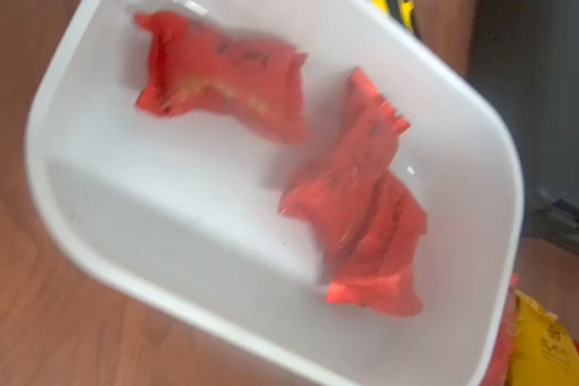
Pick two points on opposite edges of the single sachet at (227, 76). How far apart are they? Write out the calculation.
Real span: about 7.8 cm
Opposite edges: (148, 59), (304, 94)
Span in the image = sqrt((304 - 148)^2 + (94 - 59)^2) = 160 px
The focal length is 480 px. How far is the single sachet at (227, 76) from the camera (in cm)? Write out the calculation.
Depth = focal length * real span / span in the image = 480 * 7.8 / 160 = 23.4 cm
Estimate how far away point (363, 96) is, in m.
0.26
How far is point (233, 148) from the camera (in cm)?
27.1
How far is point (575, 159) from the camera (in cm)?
29.3
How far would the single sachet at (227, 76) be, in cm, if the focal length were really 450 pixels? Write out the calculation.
Depth = focal length * real span / span in the image = 450 * 7.8 / 160 = 21.9 cm
